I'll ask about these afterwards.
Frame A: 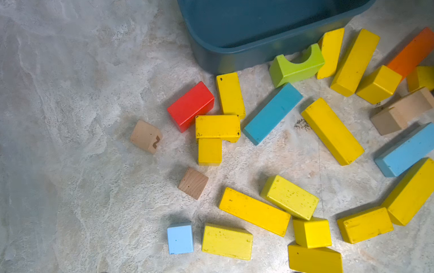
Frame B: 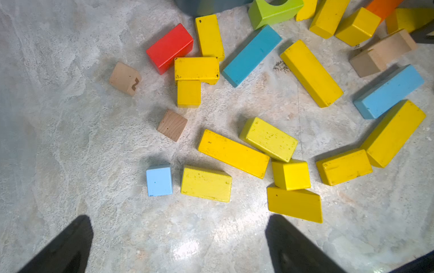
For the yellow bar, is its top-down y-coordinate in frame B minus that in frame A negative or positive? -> negative
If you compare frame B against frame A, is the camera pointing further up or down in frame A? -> up
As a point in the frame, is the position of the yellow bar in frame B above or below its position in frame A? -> above
